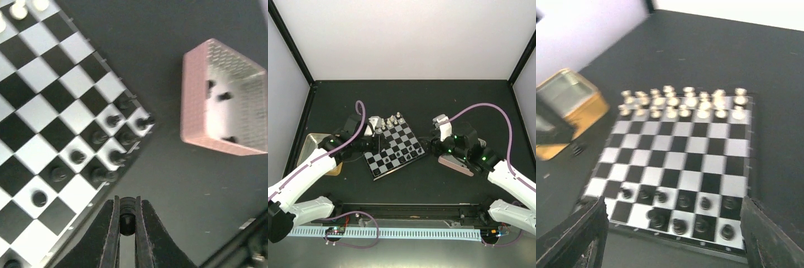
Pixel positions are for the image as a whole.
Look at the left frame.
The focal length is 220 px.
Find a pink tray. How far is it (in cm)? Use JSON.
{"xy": [224, 106], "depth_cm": 42.8}
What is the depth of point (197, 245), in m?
0.344
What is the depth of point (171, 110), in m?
0.359
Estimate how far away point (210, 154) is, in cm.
39.0
